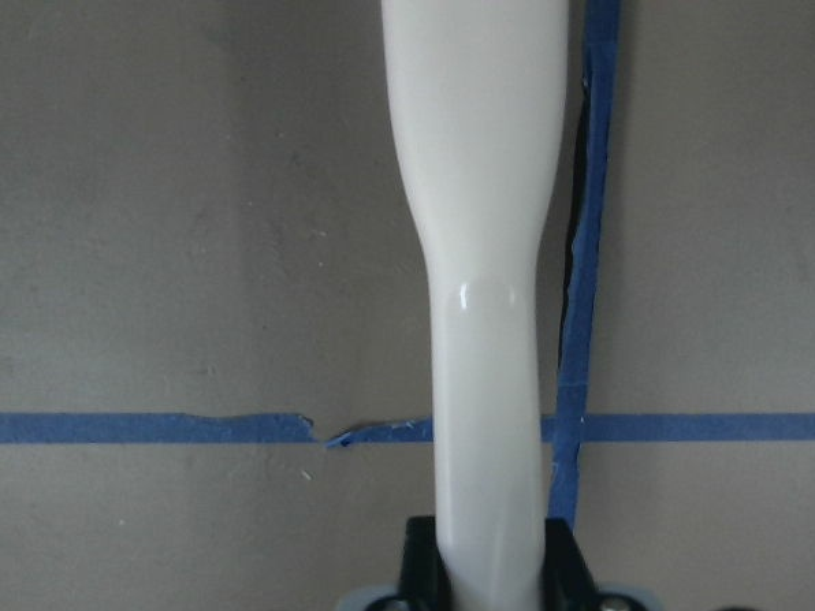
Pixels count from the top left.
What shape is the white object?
Long and rounded, wider at the top
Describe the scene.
A smooth, glossy white object, possibly a handle, extends from the top of the view down to dark gripper fingers at the bottom edge. Behind it is a plain grey-brown surface marked with crossing strips of blue tape. Some of the tape is torn or peeling.
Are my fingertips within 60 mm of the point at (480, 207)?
No
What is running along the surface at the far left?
It is a strip of blue tape.
